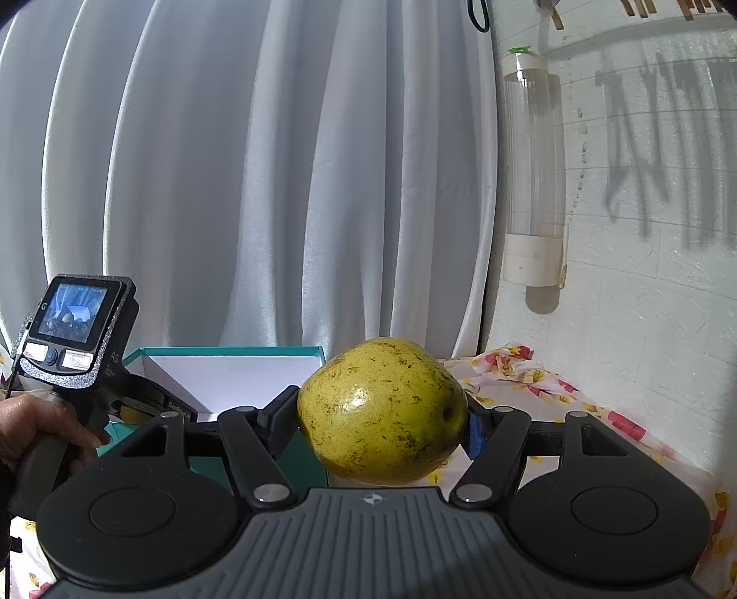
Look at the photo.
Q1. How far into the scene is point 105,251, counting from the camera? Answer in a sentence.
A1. I'd estimate 40.3 centimeters.

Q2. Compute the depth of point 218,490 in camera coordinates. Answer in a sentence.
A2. It's 5.3 centimeters away.

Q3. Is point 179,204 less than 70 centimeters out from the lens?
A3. yes

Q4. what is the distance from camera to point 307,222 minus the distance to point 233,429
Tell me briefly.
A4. Roughly 45.8 centimeters farther from the camera.

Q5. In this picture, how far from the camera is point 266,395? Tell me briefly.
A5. Depth: 47.4 centimeters.

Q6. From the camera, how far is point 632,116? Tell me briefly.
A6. Looks like 32.7 centimeters.

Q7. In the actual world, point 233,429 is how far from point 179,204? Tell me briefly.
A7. Around 49.7 centimeters.

